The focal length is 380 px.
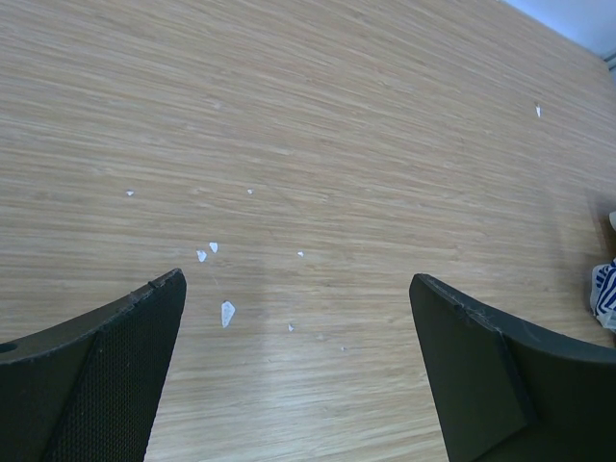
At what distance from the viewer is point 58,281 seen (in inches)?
8.12

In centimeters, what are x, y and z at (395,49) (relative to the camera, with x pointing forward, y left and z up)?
(41.5, -9.5, 20.3)

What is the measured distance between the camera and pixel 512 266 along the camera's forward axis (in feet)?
1.327

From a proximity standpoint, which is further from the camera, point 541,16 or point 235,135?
point 541,16

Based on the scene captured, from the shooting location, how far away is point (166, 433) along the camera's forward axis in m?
0.210

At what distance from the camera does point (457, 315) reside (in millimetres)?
104

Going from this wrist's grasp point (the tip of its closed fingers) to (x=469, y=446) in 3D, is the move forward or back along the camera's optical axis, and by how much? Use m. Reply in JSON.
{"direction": "back", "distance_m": 0.051}

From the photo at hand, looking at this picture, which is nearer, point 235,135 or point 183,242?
point 183,242

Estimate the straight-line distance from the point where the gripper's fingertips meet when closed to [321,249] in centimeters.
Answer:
14.6

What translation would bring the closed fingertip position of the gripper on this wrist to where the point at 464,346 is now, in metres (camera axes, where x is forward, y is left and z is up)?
(-0.049, -0.045, -0.012)

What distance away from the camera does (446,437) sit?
11.4 cm

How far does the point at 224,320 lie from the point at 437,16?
0.463 metres

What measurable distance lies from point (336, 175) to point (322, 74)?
10.2 centimetres

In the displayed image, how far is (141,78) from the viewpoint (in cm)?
26.3

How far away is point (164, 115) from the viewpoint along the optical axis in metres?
0.264

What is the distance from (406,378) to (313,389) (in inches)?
3.34

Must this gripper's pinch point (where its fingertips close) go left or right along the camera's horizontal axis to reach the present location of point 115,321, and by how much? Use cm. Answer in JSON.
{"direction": "left", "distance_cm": 4.5}

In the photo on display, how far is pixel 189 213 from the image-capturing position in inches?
9.94

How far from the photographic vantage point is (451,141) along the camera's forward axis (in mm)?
417

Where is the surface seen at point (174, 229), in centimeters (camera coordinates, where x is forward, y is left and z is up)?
(24.5, 8.7, 0.2)

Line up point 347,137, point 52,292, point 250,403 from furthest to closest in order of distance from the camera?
1. point 347,137
2. point 250,403
3. point 52,292

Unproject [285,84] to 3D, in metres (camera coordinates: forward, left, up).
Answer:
(0.325, 0.020, 0.128)

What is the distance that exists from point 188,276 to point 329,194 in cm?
13.3

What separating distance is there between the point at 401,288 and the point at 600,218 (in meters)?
0.403

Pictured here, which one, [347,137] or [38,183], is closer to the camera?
[38,183]

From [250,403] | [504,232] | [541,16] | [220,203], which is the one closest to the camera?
[250,403]

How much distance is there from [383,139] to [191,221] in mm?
205
